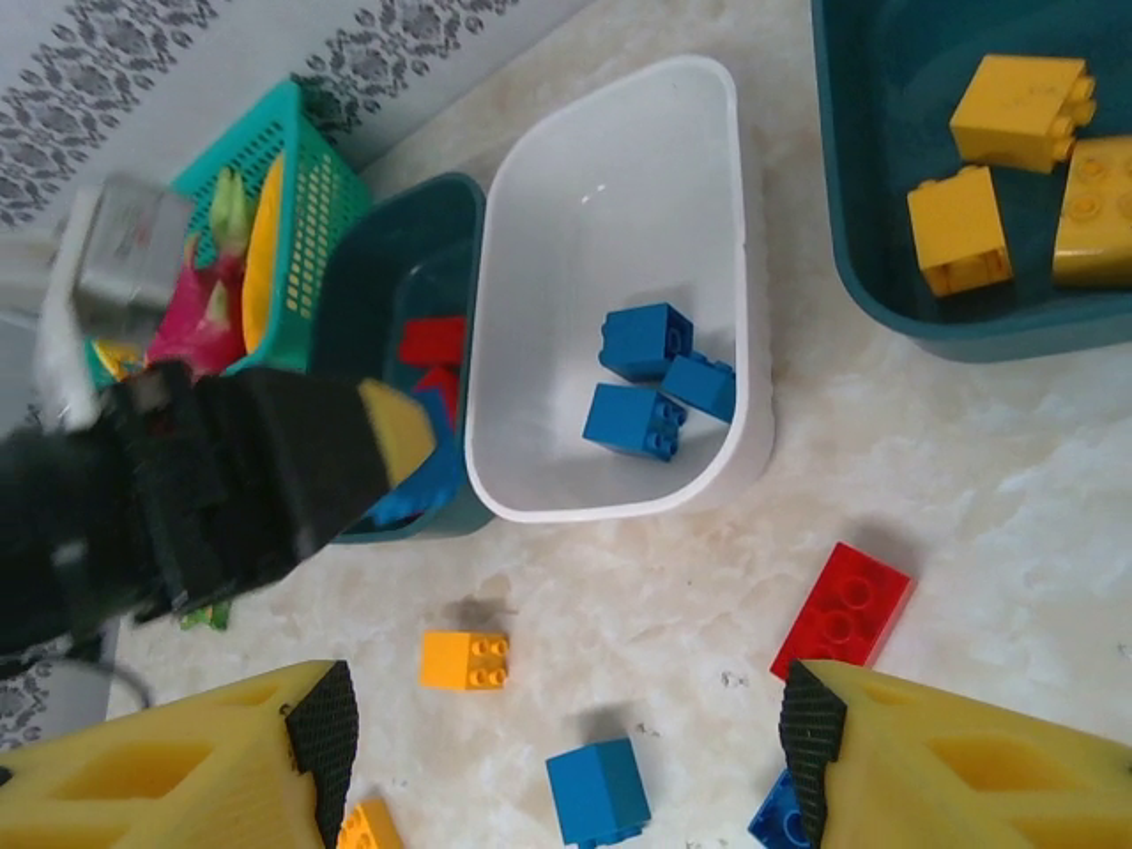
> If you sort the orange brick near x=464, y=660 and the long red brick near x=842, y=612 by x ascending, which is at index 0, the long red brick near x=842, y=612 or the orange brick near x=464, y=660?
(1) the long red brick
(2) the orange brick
(2)
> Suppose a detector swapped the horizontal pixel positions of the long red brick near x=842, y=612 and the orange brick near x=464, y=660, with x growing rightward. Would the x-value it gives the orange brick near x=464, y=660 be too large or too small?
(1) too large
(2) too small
(1)
